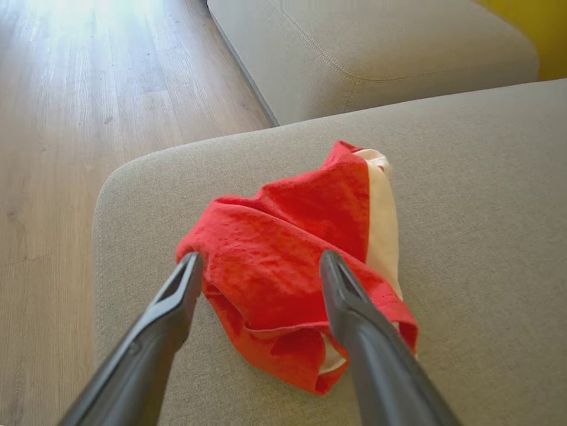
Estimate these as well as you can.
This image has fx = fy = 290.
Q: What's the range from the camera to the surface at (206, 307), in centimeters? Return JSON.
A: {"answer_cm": 24.8}
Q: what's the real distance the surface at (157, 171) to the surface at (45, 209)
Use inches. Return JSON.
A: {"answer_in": 23.7}
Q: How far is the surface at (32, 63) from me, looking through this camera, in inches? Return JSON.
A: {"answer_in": 44.2}
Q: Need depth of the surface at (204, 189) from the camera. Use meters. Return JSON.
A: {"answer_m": 0.335}
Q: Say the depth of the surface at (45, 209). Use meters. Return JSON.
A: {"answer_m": 0.728}
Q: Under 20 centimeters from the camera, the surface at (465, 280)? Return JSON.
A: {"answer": false}
